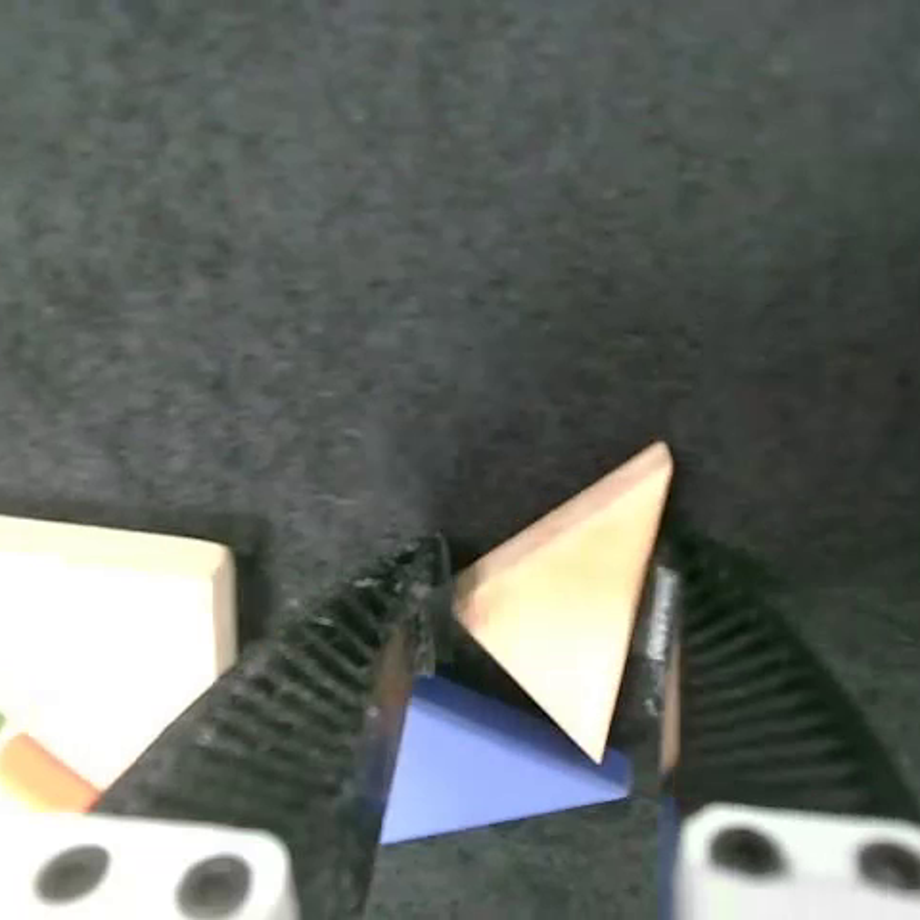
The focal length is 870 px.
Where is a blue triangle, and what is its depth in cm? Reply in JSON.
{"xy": [483, 765], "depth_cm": 12.7}
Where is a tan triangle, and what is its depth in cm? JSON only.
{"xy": [568, 604], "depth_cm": 11.4}
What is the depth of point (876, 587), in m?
0.12
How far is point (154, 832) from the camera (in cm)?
7.8
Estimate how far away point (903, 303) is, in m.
0.10
